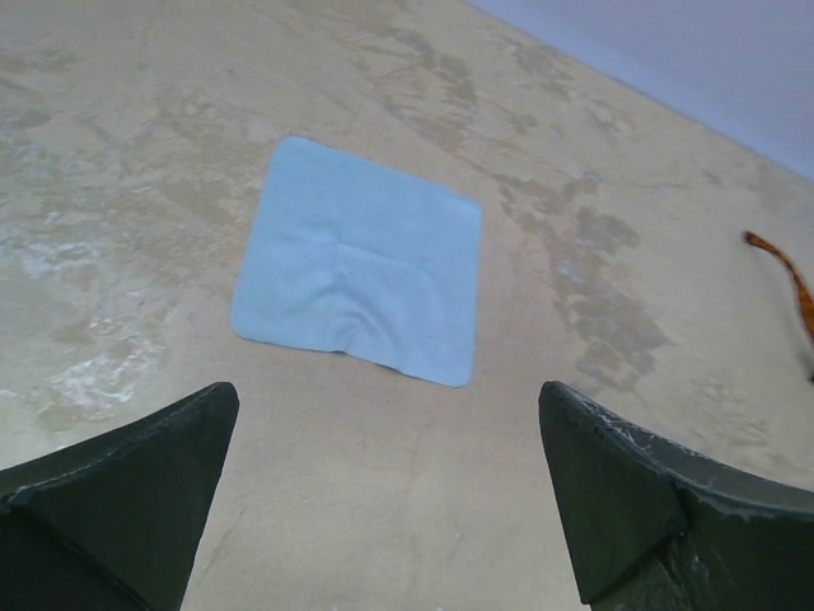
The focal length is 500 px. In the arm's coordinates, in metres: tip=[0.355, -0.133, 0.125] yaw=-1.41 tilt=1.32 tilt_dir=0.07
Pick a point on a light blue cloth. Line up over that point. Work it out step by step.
Light blue cloth: at (360, 264)
Going straight down, the gripper lands at: (314, 457)
Error right in the image ≈ 0.017 m
Error up in the image ≈ 0.110 m
Image right, in the arm's axes = (cos(yaw), sin(yaw)) = (cos(-1.41), sin(-1.41)) = (0.160, -0.987)
Image up, in the arm's axes = (-sin(yaw), cos(yaw)) = (0.987, 0.160)
Move = error right · image right + error up · image up = 0.017 · (0.160, -0.987) + 0.110 · (0.987, 0.160) = (0.111, 0.001) m
New position = tip + move = (0.355, -0.133) + (0.111, 0.001) = (0.466, -0.132) m
Distance to move = √(0.111² + 0.001²) = 0.111 m
Already lined up (within 0.02 m)? 0.111 ≥ 0.02, so no
